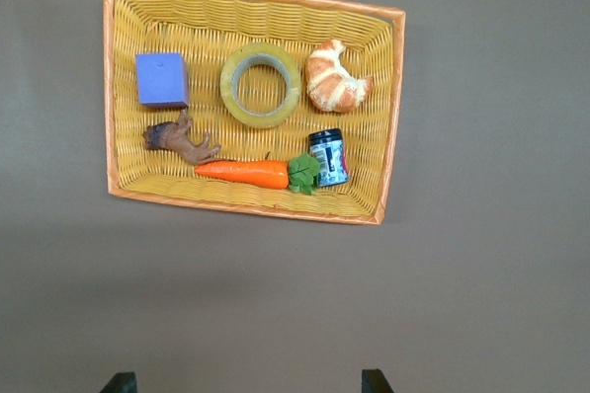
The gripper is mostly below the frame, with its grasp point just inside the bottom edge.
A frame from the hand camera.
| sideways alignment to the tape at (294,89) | 3.9 centimetres to the right |
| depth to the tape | 52.6 centimetres |
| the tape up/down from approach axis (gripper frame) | 22.1 centimetres up |
